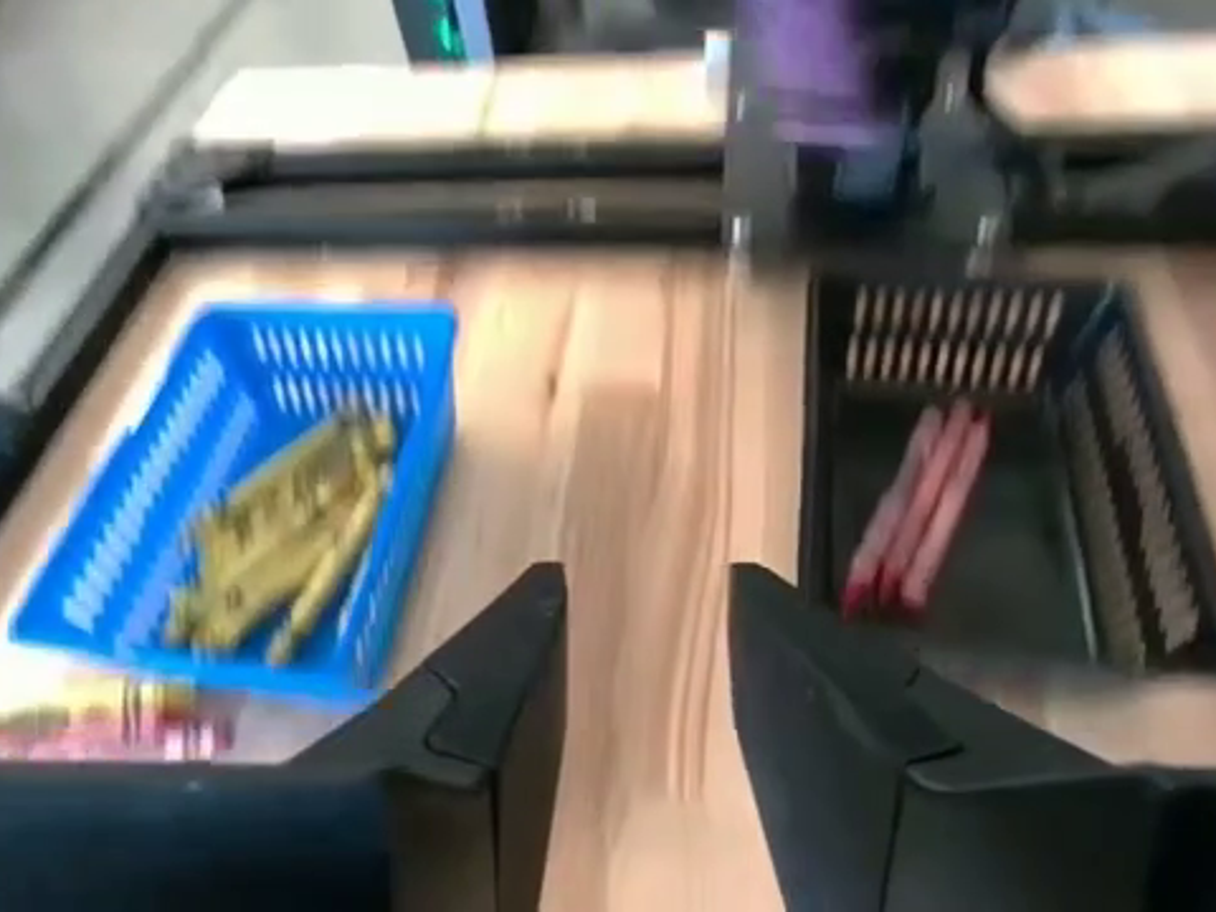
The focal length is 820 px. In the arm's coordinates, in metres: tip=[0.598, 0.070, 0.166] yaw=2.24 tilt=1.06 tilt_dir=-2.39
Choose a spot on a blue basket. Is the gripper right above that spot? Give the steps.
Blue basket: pixel (274, 366)
Spot straight below the gripper: (699, 899)
Gap right in the image: about -0.162 m
Gap up in the image: about 0.203 m
Image right, in the arm's axes = (cos(yaw), sin(yaw)) = (cos(2.24), sin(2.24)) = (-0.620, 0.784)
Image up, in the arm's axes = (-sin(yaw), cos(yaw)) = (-0.784, -0.620)
Move = gap right * image right + gap up * image up = -0.162 * (-0.620, 0.784) + 0.203 * (-0.784, -0.620) = (-0.059, -0.253) m
Target = tip + move = (0.598, 0.070) + (-0.059, -0.253) = (0.539, -0.183) m
Distance to move = sqrt((-0.059)^2 + (-0.253)^2) = 0.260 m
Lined up (within 0.02 m)? 0.260 >= 0.02, so no
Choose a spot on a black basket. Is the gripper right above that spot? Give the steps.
Black basket: pixel (1077, 581)
Spot straight below the gripper: (699, 899)
Gap right in the image: about 0.138 m
Gap up in the image: about 0.094 m
Image right, in the arm's axes = (cos(yaw), sin(yaw)) = (cos(2.24), sin(2.24)) = (-0.620, 0.784)
Image up, in the arm's axes = (-sin(yaw), cos(yaw)) = (-0.784, -0.620)
Move = gap right * image right + gap up * image up = 0.138 * (-0.620, 0.784) + 0.094 * (-0.784, -0.620) = (-0.159, 0.050) m
Target = tip + move = (0.598, 0.070) + (-0.159, 0.050) = (0.439, 0.120) m
Distance to move = sqrt((-0.159)^2 + 0.050^2) = 0.167 m
Lined up (within 0.02 m)? 0.167 >= 0.02, so no
